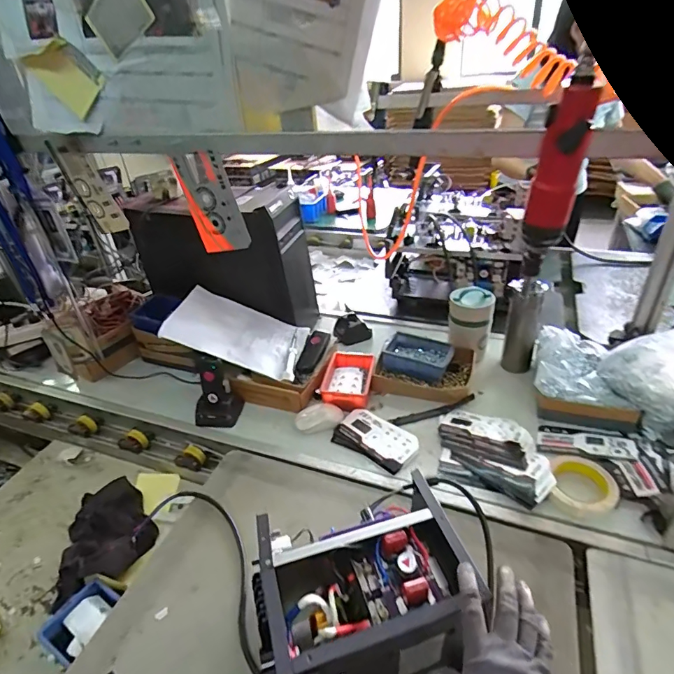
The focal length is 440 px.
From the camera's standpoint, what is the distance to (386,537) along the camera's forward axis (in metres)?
0.521

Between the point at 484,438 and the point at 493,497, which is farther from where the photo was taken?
the point at 484,438

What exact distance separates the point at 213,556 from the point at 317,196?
1.587 meters

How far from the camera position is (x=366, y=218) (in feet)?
6.060

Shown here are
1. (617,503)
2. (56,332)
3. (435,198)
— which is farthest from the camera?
(435,198)

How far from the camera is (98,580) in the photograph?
2.219ft

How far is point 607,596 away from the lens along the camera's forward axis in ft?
1.919

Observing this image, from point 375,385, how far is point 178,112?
2.071 feet

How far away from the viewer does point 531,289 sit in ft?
2.881

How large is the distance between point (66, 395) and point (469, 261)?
103.0 cm

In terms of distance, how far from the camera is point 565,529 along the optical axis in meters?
0.657

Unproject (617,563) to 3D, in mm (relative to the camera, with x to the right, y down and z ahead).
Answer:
(395, 319, 615)

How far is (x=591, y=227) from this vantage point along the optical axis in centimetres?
230.2

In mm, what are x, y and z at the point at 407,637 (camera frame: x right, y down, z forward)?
(72, 304, 442)

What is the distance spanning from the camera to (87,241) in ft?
4.908

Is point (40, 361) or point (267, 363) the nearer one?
point (267, 363)

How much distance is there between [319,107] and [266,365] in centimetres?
58.5

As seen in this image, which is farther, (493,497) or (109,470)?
(109,470)

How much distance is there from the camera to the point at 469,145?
131.5 cm

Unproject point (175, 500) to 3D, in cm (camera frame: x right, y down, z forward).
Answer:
(-30.6, 30.9, 82.3)

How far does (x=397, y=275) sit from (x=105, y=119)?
84.7 cm

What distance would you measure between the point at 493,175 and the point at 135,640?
1386 millimetres

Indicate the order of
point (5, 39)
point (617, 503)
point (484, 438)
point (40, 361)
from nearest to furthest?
point (5, 39) → point (617, 503) → point (484, 438) → point (40, 361)
